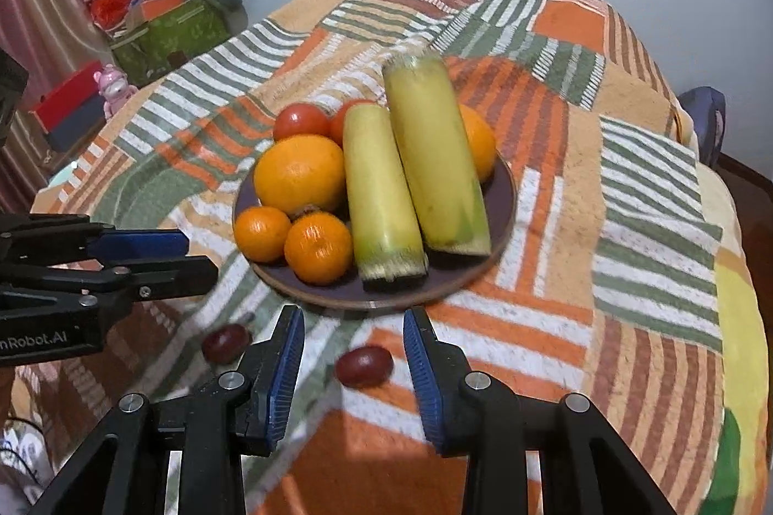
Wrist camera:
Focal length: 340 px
(1) The striped patchwork blanket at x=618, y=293 is how far from the camera? I need it in centimetres.
Solution: 16.0
(2) The orange at x=319, y=239 is how far from the camera? I need it in centimetres.
Solution: 17.0
(3) The plate is how far from the camera? I need it in centimetres.
Solution: 17.2
(4) What's the grasp width for the orange at x=319, y=239? I need it in centimetres.
Solution: 3.5
